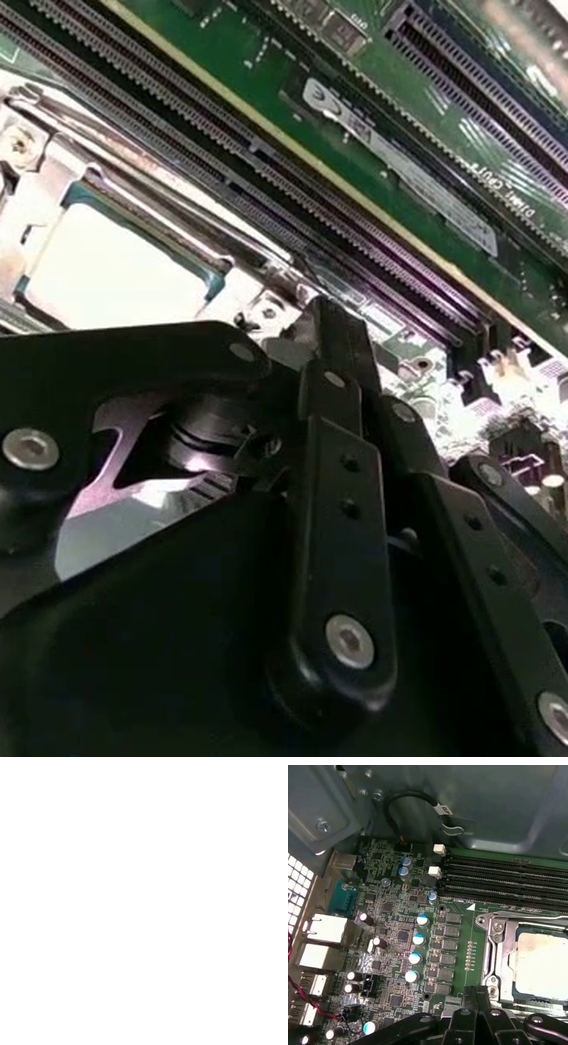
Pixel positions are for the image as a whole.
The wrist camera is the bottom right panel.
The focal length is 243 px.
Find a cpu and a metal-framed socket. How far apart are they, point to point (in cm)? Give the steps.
Cpu: pixel (541, 962), depth ≈ 17.3 cm
Metal-framed socket: pixel (495, 947), depth ≈ 17.9 cm
Difference in the image plane ≈ 3.4 cm
Depth difference = 17.9 − 17.3 = 0.6 cm
Straight-line distance = √(difference in the image plane² + depth difference²) = √(3.4² + 0.6²) = 3.5 cm
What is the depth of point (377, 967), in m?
0.18
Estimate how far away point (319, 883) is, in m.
0.17
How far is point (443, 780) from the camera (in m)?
0.15
